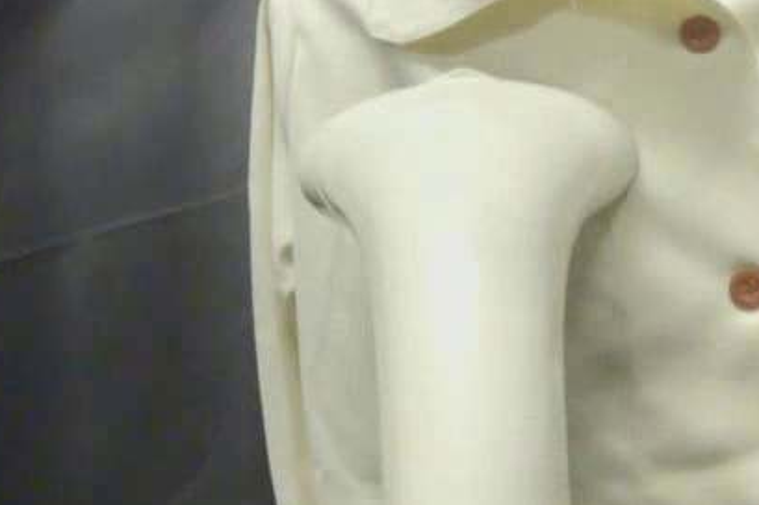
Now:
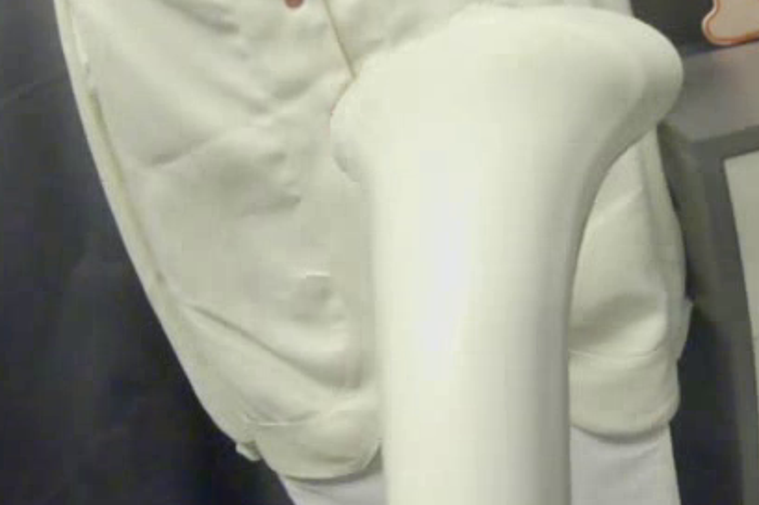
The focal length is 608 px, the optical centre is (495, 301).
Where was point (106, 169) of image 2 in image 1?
[282, 426]
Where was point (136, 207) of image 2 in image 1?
out of view
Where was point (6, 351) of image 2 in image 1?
out of view
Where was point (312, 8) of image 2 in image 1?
out of view
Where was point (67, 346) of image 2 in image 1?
out of view
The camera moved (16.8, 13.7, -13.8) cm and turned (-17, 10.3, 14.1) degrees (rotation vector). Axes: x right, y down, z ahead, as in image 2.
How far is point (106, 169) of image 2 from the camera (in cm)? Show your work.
Same point in image 1: (282, 426)
Lens distortion: too large to triangulate
Estimated depth ≈ 40.0 cm
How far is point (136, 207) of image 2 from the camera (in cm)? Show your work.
Same point in image 1: out of view, so can't triangulate
Estimated depth ≈ 40.2 cm
